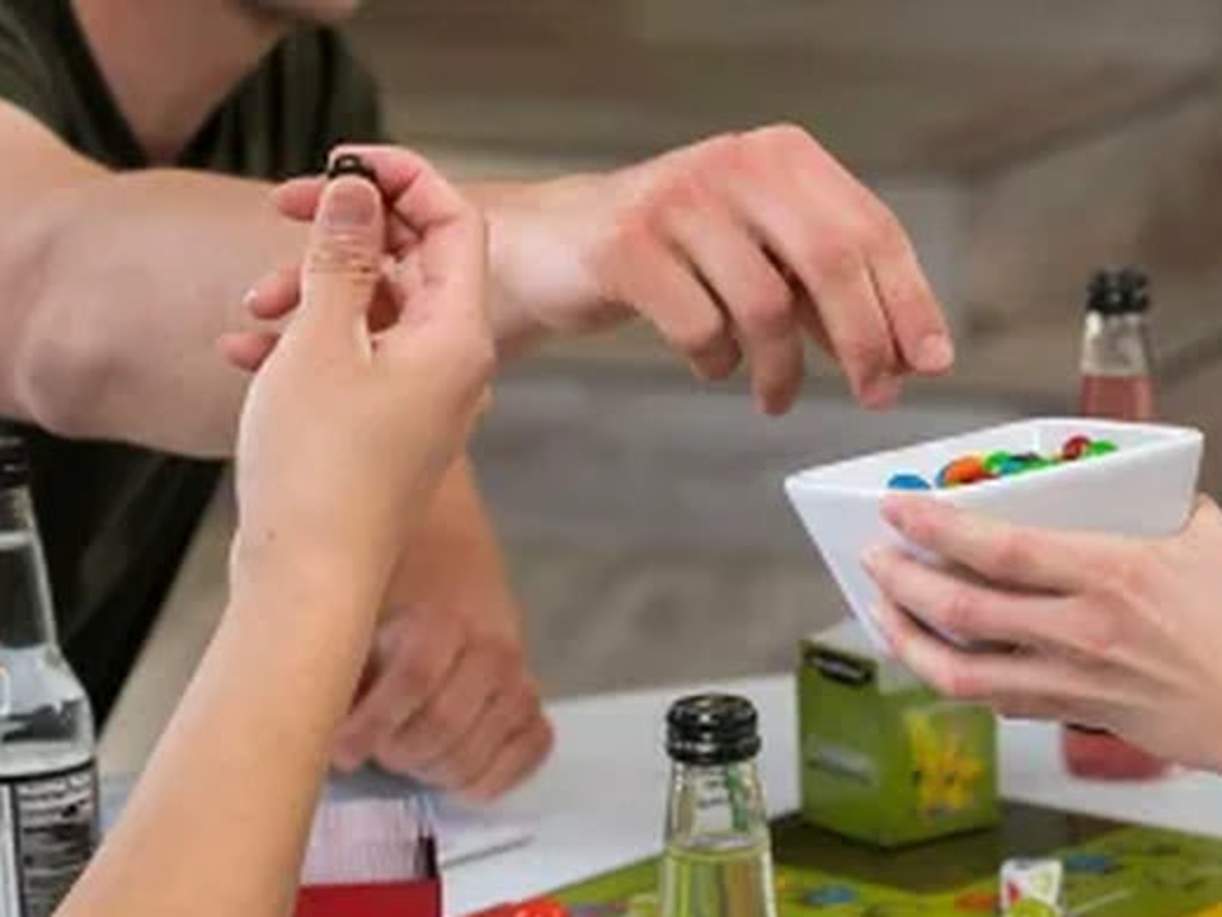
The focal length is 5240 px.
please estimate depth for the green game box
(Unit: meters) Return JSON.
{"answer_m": 2.2}

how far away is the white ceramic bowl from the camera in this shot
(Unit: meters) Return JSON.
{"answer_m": 1.8}

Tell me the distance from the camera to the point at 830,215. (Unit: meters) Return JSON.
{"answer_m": 2.0}

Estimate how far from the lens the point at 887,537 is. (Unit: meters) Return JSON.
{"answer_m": 1.8}

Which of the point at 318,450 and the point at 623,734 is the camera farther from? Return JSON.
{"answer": "point at 623,734"}

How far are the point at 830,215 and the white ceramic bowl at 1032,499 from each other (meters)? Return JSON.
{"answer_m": 0.3}

